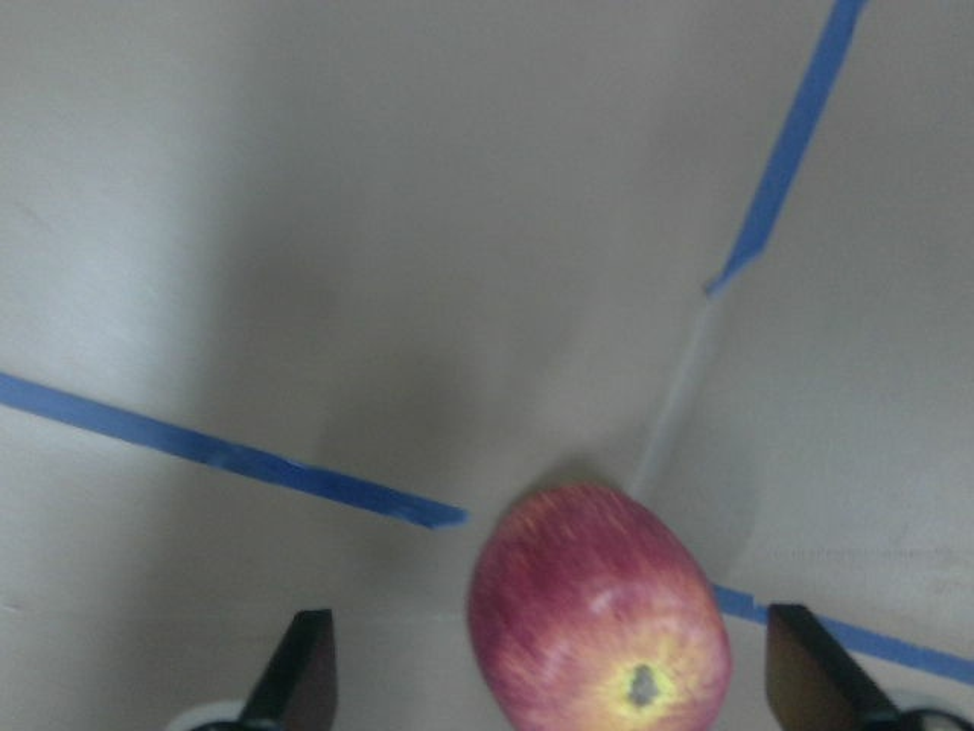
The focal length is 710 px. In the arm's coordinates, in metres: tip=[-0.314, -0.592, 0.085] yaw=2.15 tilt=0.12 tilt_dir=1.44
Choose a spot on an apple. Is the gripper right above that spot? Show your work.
Apple: at (598, 608)
Where the gripper would land: (510, 503)
Gap right in the image: about 0.019 m
Gap up in the image: about -0.015 m
Image right, in the arm's axes = (cos(yaw), sin(yaw)) = (cos(2.15), sin(2.15)) = (-0.547, 0.837)
Image up, in the arm's axes = (-sin(yaw), cos(yaw)) = (-0.837, -0.547)
Move = gap right * image right + gap up * image up = 0.019 * (-0.547, 0.837) + (-0.015) * (-0.837, -0.547) = (0.002, 0.024) m
New position = tip + move = (-0.314, -0.592) + (0.002, 0.024) = (-0.312, -0.568) m
Length of the move = sqrt(0.002^2 + 0.024^2) = 0.024 m
Lined up (within 0.02 m)? 0.024 >= 0.02, so no
